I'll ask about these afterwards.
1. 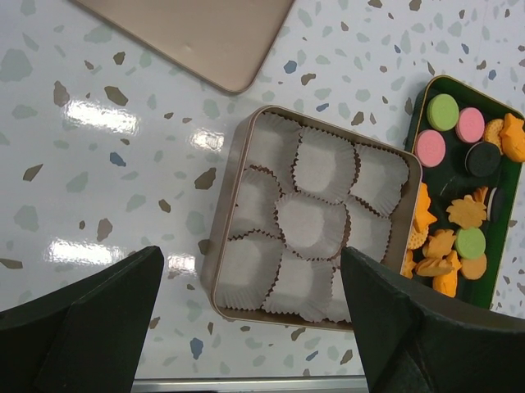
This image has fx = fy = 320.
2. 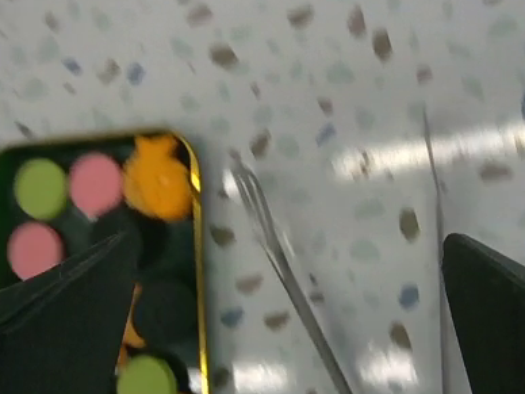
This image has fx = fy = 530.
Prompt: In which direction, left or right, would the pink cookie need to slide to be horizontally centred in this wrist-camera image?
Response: right

